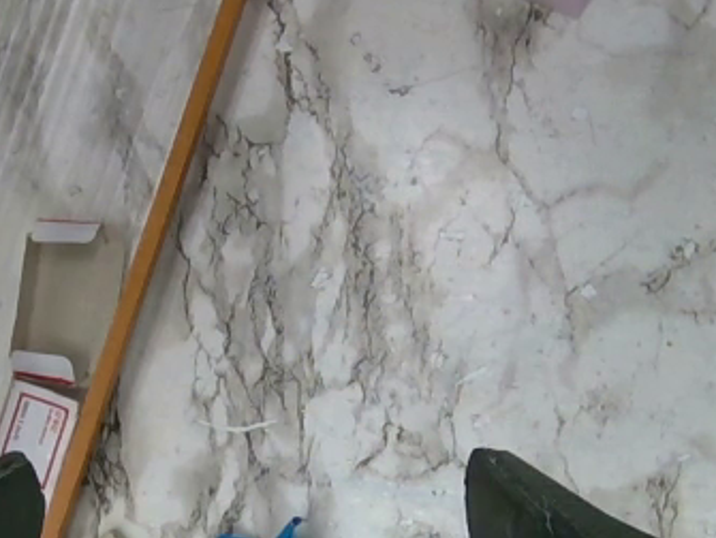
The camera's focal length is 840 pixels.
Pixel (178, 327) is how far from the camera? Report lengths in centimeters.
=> Maybe 41.7 centimeters.
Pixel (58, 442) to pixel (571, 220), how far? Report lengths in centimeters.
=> Looks like 26.5 centimeters.
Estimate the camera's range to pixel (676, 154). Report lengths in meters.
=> Somewhere near 0.390 meters.
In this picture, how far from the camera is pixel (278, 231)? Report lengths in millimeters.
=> 417 millimeters.
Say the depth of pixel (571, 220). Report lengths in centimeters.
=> That's 39.2 centimeters.
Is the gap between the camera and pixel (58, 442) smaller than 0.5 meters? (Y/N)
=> Y
